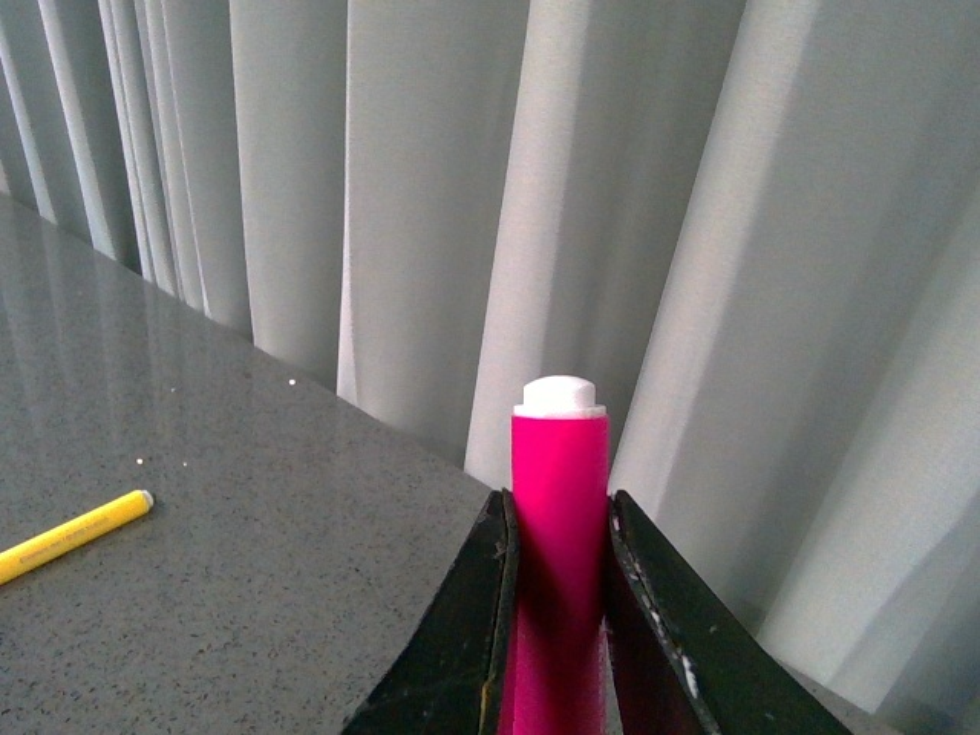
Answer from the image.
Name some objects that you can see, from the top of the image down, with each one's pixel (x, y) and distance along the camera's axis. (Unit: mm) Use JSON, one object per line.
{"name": "gray curtain", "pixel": [754, 227], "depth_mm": 285}
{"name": "yellow marker", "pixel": [42, 548], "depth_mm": 354}

